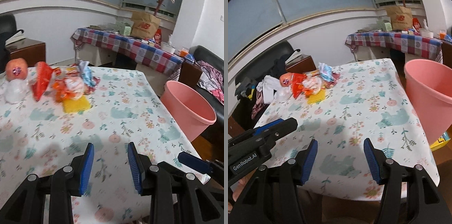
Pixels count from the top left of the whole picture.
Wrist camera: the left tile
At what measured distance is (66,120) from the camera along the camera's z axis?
230 millimetres

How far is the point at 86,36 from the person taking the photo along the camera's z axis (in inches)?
48.98

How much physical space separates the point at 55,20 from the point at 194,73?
1461mm

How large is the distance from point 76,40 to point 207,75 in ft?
5.22

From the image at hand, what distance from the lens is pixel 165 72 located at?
0.99 m

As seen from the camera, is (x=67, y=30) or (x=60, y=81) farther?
(x=67, y=30)

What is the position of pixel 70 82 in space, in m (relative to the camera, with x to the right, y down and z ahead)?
(-0.081, -0.058, 0.226)

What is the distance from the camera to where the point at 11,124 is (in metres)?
0.19

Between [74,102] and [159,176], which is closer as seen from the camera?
[159,176]

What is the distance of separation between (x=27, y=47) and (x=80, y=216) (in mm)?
594

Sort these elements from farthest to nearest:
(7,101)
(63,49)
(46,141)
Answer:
(63,49)
(7,101)
(46,141)

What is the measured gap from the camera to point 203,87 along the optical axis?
93.1cm

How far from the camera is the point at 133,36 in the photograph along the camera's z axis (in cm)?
125.5

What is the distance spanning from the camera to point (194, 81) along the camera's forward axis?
824 mm

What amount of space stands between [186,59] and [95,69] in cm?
111.7

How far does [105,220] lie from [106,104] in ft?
0.79

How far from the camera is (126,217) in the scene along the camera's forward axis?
0.363 ft

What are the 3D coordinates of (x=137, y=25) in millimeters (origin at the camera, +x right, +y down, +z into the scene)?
(301, -1037, 1165)

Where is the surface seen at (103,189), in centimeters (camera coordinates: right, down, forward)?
(-1.2, 10.7, 14.5)

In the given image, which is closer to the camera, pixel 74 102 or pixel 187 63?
pixel 74 102

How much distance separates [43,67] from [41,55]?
1.059ft

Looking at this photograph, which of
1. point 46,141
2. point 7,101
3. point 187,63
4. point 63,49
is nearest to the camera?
point 46,141

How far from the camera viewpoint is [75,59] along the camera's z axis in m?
1.56
